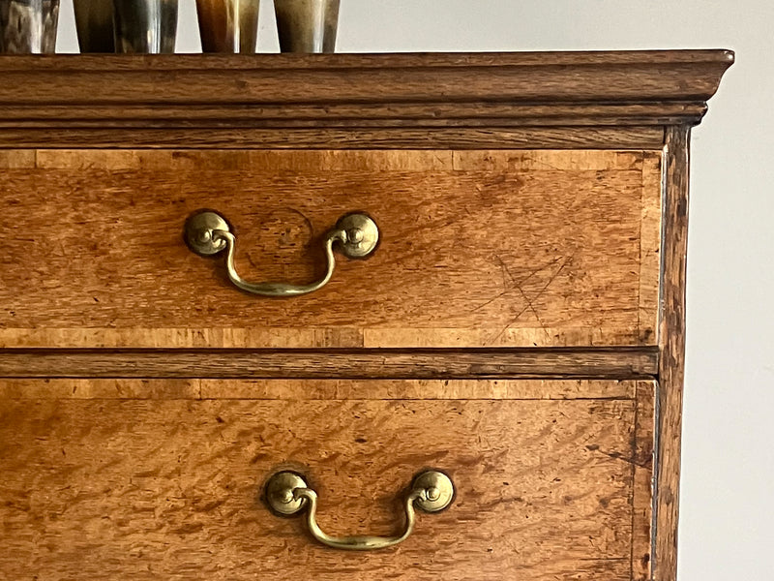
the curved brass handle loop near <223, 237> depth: 77.0 cm.
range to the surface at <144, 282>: 77.9 cm.
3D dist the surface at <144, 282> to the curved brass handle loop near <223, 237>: 5.8 cm.
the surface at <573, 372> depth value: 78.3 cm.
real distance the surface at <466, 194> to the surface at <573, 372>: 13.0 cm.
